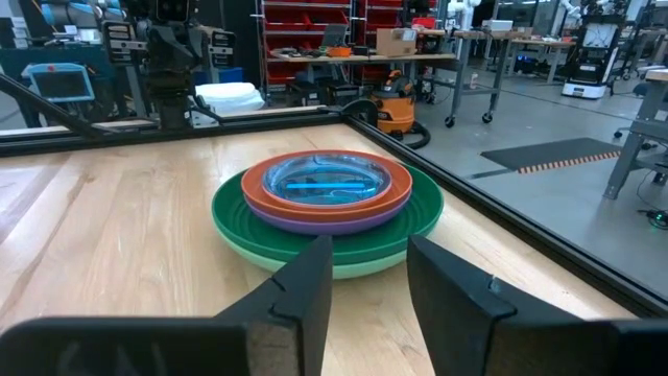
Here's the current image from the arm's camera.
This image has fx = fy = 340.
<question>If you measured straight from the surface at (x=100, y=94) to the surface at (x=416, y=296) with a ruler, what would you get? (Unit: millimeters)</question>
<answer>That's roughly 3428 millimeters.</answer>
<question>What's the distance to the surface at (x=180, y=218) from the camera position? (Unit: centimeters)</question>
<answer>Around 41.0 centimeters.</answer>
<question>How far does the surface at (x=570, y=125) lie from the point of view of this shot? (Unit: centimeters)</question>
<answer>Its depth is about 363.8 centimeters.</answer>
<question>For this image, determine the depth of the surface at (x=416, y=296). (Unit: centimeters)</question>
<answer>That's 9.4 centimeters.</answer>
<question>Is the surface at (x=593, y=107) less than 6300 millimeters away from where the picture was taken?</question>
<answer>yes</answer>
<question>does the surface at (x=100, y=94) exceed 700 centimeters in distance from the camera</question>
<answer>no</answer>
